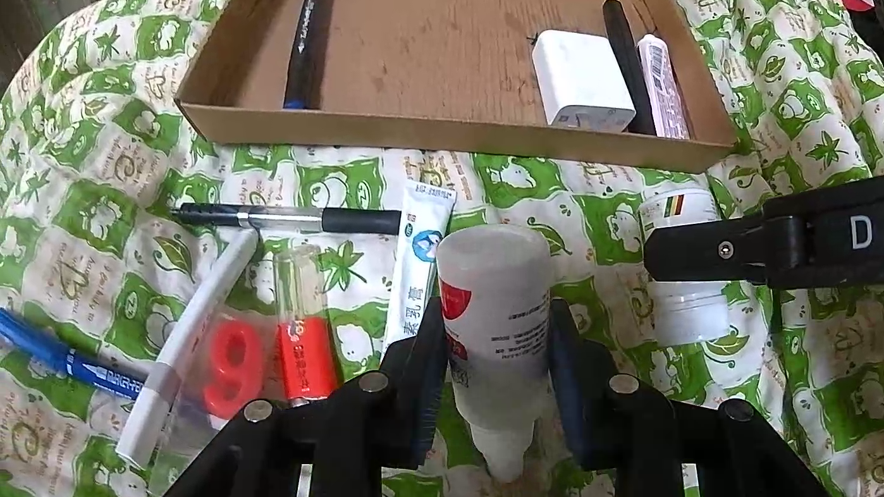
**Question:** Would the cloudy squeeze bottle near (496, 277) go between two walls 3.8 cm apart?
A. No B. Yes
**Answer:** B

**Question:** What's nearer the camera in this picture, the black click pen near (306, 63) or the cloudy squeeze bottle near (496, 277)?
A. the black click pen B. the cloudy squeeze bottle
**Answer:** B

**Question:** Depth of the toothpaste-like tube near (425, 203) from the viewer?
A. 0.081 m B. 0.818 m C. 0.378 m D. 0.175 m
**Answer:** D

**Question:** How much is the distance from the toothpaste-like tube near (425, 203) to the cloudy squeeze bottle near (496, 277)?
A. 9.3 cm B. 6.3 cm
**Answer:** A

